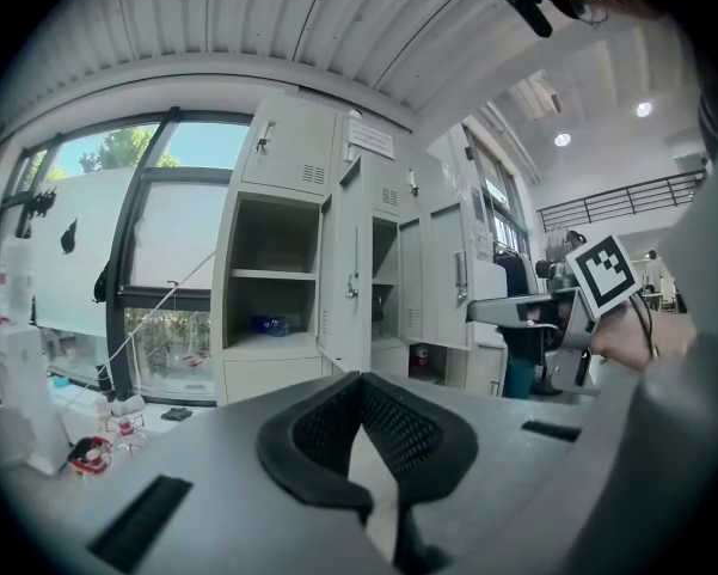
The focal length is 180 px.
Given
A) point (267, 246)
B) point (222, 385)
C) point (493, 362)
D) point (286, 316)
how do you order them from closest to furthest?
1. point (222, 385)
2. point (493, 362)
3. point (267, 246)
4. point (286, 316)

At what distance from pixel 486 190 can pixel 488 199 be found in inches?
6.79

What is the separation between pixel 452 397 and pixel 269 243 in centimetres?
83.5

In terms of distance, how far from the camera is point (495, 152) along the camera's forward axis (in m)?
3.358

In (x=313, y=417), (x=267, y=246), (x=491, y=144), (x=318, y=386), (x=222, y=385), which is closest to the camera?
(x=313, y=417)

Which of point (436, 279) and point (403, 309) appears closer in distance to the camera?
point (436, 279)

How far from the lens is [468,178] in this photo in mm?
1876

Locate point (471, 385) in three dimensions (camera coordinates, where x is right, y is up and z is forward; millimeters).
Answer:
(473, -416, 636)

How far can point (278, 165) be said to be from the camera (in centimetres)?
45.7

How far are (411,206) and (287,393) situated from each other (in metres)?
0.760

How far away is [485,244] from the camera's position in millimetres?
1853

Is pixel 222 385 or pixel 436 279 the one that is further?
pixel 436 279

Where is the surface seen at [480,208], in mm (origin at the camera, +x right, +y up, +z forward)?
(1537, 997, 1915)

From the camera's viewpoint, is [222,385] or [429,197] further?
[429,197]

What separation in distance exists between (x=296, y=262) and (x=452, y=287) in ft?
2.106

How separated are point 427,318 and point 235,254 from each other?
0.624 meters

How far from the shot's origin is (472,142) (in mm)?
2787

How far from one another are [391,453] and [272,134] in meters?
0.751

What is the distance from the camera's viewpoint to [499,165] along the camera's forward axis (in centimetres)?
365.3

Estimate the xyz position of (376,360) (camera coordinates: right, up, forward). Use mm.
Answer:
(59, -241, 568)

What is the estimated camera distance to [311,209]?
0.541 metres

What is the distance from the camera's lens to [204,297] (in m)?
0.885

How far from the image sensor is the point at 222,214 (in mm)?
386
